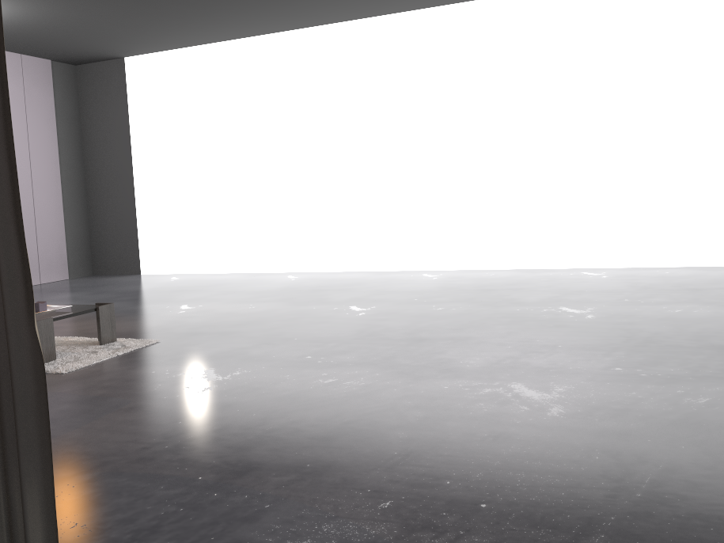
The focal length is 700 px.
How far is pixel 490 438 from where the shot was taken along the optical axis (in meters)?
2.65

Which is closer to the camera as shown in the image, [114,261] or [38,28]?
[38,28]

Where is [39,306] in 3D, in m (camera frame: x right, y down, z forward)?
(-2.12, 0.23, 4.60)

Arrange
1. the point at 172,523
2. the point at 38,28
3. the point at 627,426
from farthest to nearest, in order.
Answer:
1. the point at 38,28
2. the point at 627,426
3. the point at 172,523

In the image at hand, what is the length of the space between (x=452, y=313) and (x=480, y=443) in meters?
2.72

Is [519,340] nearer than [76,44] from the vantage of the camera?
Yes

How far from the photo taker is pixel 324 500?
7.19 feet

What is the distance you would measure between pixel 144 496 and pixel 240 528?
43 centimetres

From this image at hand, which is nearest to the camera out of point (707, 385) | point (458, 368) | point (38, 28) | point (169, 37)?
point (707, 385)

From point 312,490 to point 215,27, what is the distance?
7.02 m

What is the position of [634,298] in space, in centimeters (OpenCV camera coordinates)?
(213, 20, 553)

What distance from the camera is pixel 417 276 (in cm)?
770

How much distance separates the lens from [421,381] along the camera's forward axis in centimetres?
348

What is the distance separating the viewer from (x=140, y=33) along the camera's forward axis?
8184mm

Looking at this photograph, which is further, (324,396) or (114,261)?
(114,261)

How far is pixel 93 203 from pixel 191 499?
28.0ft

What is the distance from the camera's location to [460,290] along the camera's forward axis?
21.1 ft

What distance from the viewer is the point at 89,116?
32.1 ft

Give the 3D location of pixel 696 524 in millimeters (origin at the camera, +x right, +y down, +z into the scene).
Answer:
(894, 674, 1925)

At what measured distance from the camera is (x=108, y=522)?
2.12 m

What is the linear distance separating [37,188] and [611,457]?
28.3 ft

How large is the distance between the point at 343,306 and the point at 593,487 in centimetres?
385

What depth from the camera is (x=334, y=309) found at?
5.78 m
